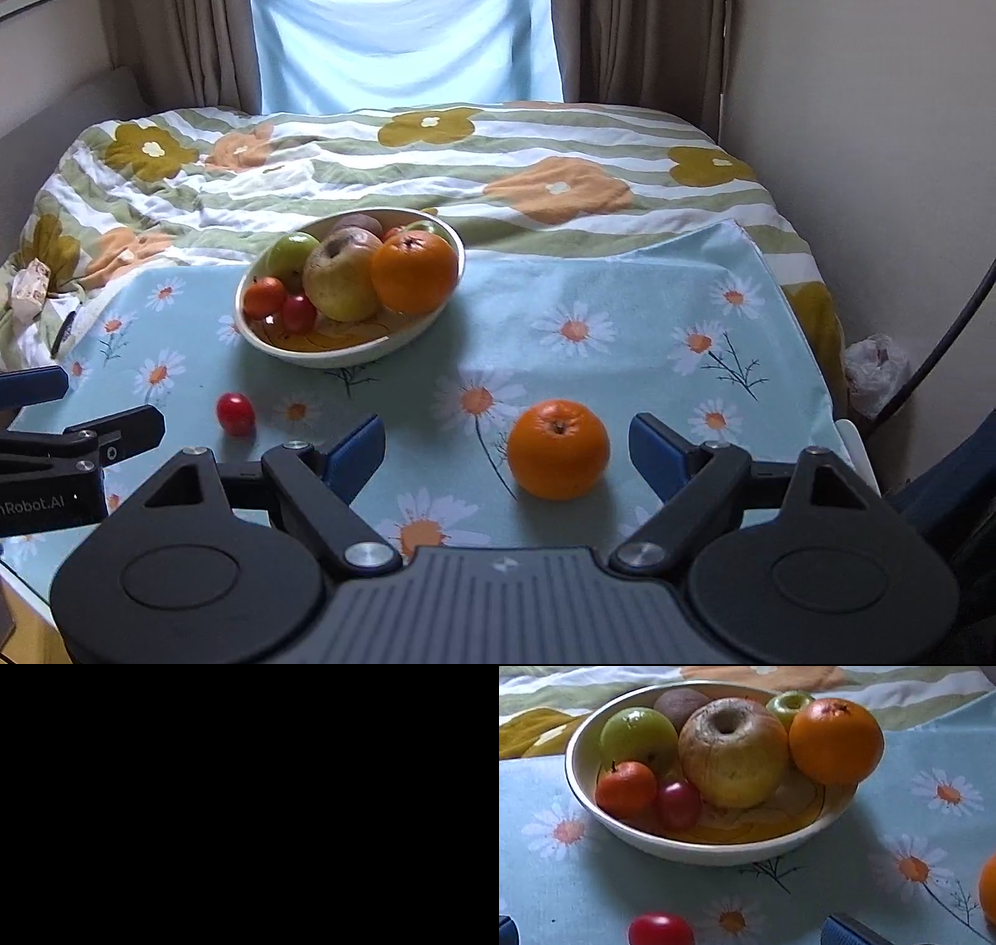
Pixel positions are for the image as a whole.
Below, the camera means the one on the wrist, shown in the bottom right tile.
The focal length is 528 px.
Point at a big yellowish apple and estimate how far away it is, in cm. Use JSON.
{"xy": [732, 752], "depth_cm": 31.2}
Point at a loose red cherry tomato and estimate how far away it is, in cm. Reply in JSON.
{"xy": [662, 940], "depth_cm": 25.4}
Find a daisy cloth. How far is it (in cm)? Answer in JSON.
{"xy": [551, 879], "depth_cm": 31.4}
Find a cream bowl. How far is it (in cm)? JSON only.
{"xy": [608, 823], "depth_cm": 30.0}
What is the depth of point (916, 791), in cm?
37.3
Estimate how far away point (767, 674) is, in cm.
88.9
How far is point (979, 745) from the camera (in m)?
0.423
